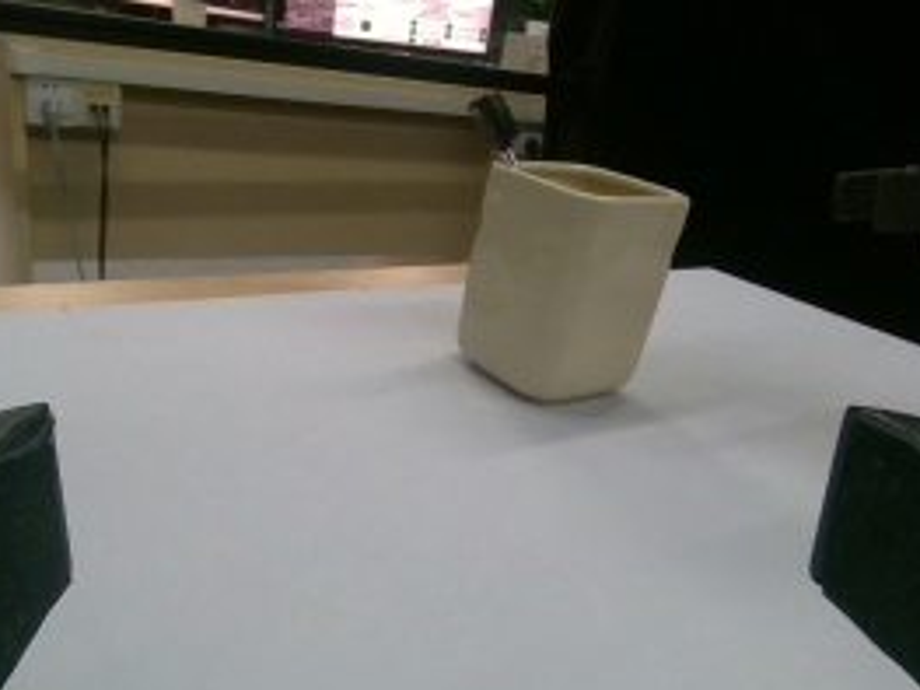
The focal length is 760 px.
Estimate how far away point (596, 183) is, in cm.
41.7
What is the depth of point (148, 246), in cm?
164.6
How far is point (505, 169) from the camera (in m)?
0.377
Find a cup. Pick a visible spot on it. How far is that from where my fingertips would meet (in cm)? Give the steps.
Where the fingertips would meet: at (424, 471), depth ≈ 11.4 cm
Cup: at (568, 278), depth ≈ 35.7 cm
Ahead = object depth - fingertip depth = 35.7 - 11.4 = 24.3 cm
Right of the fingertips ≈ 8.8 cm
Down from the fingertips ≈ -7.4 cm
Distance = √(ahead² + right² + down²) = √(24.3² + 8.8² + (-7.4)²) = 26.9 cm
